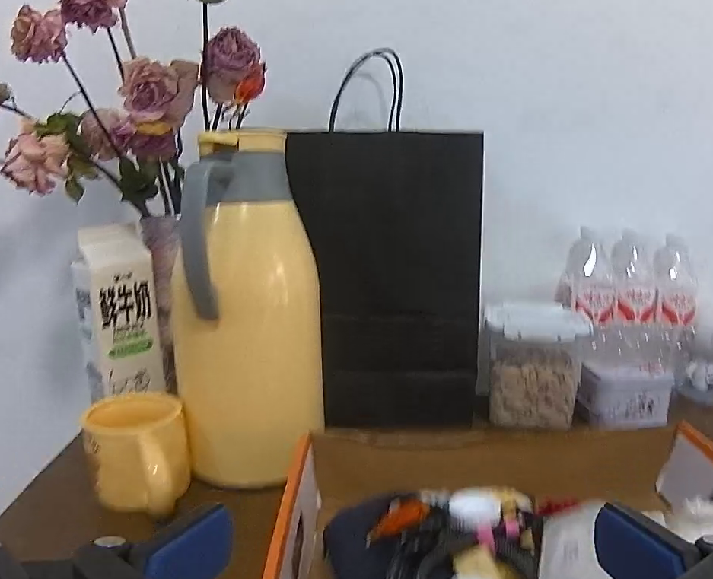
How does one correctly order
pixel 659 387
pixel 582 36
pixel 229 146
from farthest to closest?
pixel 582 36 > pixel 659 387 > pixel 229 146

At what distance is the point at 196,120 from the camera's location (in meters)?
0.668

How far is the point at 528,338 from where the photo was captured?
582mm

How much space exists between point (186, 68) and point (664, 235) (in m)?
0.628

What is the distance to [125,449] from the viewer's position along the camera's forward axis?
42.6 centimetres

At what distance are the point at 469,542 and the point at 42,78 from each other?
78.6 centimetres

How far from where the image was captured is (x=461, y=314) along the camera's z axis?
0.605m

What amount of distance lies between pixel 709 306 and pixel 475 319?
0.370 m

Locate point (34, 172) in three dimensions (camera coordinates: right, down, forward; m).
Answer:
(-0.306, -0.120, 0.472)

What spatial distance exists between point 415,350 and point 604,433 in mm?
238

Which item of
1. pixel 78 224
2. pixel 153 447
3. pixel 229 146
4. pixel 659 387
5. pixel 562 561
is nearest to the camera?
pixel 562 561

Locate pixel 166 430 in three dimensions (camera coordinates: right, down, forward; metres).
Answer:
(-0.162, 0.114, 0.450)

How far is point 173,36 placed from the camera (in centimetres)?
67.3

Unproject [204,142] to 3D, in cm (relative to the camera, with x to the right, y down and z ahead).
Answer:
(-12.5, -12.2, 44.5)

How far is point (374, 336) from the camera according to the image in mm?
616

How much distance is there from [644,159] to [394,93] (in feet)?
1.123

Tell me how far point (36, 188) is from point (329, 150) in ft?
0.998

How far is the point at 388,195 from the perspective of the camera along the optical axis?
23.53 inches

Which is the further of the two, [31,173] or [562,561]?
[31,173]

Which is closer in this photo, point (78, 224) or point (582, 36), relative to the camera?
point (582, 36)

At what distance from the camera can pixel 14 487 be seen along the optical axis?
2.554ft

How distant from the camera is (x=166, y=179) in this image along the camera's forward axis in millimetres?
583

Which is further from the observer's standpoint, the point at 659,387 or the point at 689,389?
the point at 689,389
